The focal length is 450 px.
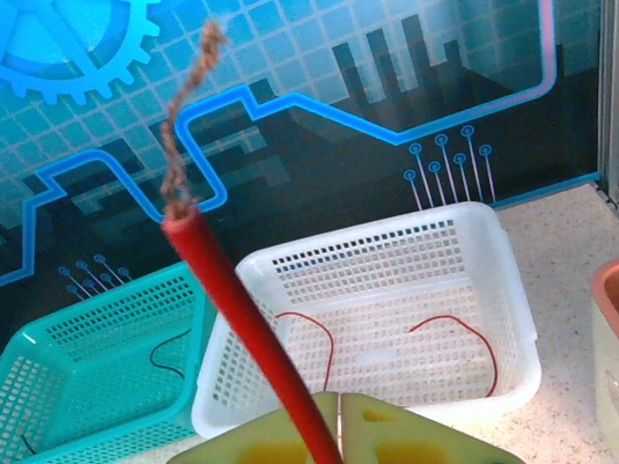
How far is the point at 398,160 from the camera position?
0.641 m

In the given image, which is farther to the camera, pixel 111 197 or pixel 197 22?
pixel 111 197

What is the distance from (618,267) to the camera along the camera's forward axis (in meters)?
0.293

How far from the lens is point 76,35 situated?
542mm

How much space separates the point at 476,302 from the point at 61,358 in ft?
2.162

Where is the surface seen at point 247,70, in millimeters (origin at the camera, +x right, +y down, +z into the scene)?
(-76, -198, 565)

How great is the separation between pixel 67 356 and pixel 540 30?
2.758 feet

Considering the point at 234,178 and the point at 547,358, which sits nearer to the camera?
the point at 547,358

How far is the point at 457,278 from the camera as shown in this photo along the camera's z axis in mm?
579

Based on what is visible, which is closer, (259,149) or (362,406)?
(362,406)

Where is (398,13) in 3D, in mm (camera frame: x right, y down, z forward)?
(102, -250, 519)

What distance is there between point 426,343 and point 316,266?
178 millimetres

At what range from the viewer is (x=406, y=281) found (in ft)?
1.980

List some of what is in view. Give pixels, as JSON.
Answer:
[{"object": "red cable", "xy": [240, 312]}]

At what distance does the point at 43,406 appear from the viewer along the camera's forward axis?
0.702 m

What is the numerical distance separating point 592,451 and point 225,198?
1.793 feet

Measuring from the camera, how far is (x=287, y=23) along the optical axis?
1.738ft

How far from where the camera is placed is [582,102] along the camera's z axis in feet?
1.902
